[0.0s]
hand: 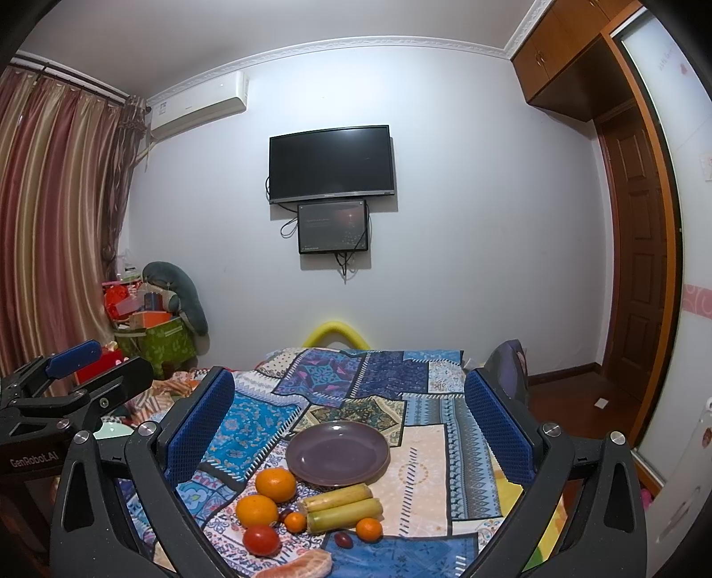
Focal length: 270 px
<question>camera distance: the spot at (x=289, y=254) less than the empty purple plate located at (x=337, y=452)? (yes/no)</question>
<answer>No.</answer>
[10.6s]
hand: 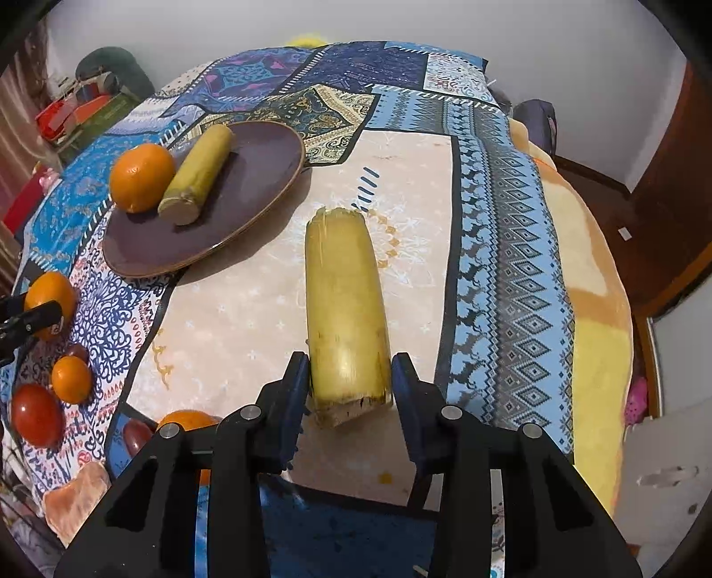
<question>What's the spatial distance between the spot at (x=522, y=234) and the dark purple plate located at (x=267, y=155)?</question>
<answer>About 0.21 m.</answer>
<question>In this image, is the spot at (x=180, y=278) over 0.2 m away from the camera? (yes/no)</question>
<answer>No.</answer>
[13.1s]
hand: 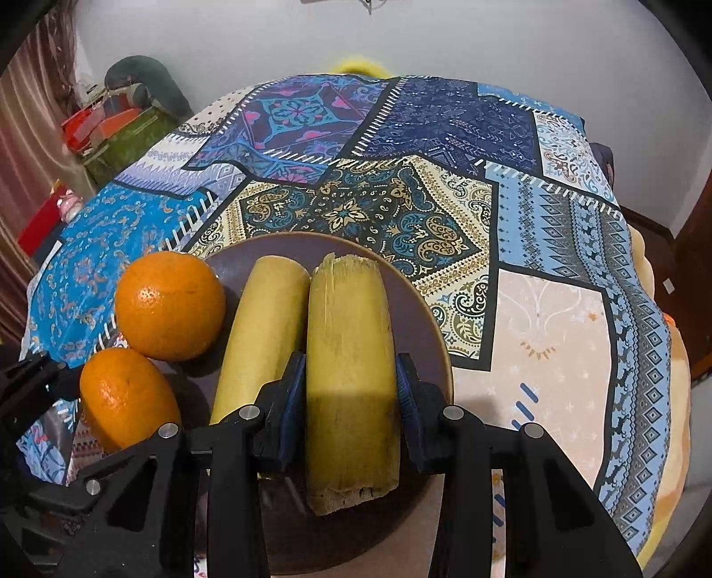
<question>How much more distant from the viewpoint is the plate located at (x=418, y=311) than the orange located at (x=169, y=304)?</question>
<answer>About 0.03 m.</answer>
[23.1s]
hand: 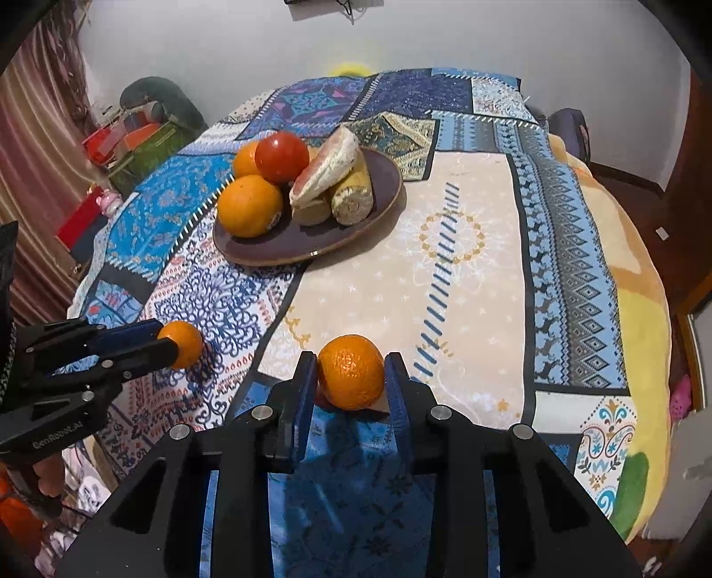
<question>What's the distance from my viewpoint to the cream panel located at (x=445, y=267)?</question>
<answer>About 0.20 m.</answer>
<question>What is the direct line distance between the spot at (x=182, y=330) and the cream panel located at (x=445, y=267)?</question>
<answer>About 0.19 m.</answer>
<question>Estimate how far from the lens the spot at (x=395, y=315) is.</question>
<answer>About 0.18 m.</answer>
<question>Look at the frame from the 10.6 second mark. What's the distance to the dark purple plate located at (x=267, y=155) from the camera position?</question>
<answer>About 0.21 m.</answer>
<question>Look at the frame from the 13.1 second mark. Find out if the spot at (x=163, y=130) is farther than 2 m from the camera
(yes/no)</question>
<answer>No.</answer>
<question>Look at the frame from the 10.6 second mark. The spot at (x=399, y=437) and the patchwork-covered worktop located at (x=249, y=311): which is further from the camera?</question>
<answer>The patchwork-covered worktop located at (x=249, y=311).</answer>
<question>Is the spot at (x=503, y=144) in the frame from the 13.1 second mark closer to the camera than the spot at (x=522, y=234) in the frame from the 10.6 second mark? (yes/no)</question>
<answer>No.</answer>
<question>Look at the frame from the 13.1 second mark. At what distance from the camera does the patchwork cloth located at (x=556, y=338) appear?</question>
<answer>About 0.13 m.</answer>
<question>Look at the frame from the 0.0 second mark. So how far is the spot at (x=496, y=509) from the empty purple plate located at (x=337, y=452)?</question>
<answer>About 0.32 m.</answer>
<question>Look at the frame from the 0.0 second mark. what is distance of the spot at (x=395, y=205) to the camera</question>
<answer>About 1.52 m.</answer>
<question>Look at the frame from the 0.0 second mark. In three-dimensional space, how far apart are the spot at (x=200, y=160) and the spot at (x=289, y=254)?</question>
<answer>About 0.99 m.</answer>
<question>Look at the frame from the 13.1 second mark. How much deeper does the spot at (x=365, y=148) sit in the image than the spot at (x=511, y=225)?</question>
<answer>About 0.07 m.</answer>
